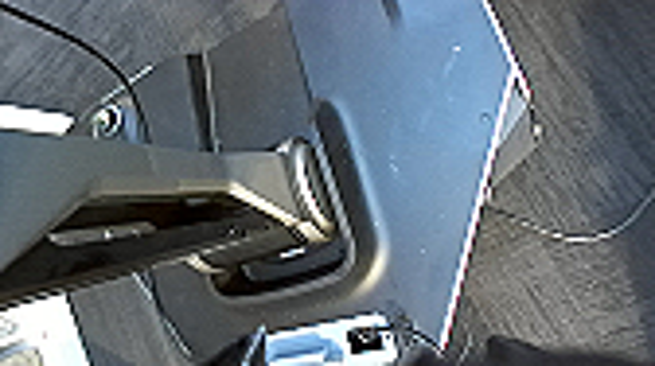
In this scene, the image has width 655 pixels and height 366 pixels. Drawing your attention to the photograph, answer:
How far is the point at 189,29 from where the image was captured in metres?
0.88

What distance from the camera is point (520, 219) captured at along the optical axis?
0.62 meters

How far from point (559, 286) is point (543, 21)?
47.7cm

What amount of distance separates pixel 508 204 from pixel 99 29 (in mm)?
1156

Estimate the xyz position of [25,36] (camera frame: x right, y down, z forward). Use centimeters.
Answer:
(-94.1, -48.0, 108.4)

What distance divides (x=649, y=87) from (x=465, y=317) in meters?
0.51

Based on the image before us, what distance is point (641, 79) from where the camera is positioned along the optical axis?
1.874ft

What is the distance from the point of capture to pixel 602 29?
58.9 centimetres

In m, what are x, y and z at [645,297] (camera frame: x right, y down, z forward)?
(0.545, 0.187, 0.562)

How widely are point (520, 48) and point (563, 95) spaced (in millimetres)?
113

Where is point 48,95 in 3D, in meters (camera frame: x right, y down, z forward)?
(-0.840, -0.283, 1.054)

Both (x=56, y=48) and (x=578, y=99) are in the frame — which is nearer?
(x=578, y=99)

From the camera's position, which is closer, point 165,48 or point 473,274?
point 473,274

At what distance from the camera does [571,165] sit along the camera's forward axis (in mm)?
591

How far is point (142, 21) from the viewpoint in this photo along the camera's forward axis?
3.046 feet

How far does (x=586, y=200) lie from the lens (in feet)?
1.91

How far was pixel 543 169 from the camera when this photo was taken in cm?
60.4

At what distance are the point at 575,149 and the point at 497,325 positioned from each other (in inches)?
13.54

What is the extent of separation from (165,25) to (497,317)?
103.5 cm

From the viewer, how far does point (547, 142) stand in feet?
1.98

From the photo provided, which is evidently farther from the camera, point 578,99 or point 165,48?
point 165,48
